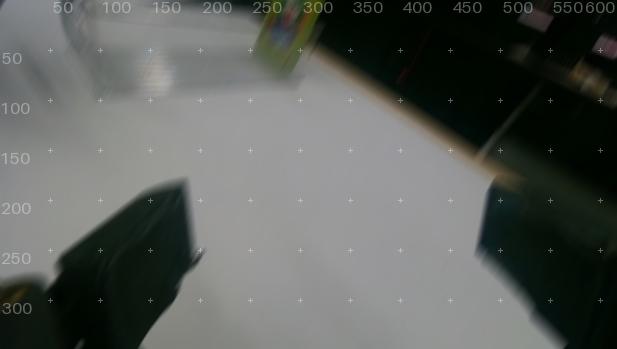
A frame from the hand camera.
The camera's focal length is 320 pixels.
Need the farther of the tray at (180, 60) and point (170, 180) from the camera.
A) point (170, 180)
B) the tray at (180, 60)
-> B)
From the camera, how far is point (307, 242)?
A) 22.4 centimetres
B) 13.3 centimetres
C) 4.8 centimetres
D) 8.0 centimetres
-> A)
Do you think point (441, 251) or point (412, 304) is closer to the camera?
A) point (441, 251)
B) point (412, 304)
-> B)
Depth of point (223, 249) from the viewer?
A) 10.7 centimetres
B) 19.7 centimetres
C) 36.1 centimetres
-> B)
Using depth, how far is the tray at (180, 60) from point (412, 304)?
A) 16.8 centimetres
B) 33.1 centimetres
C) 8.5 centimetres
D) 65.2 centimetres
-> B)
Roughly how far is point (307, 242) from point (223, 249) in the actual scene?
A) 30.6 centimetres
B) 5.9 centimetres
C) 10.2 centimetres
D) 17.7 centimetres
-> B)
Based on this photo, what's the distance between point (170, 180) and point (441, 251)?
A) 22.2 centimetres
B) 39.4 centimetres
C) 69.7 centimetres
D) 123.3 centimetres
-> A)
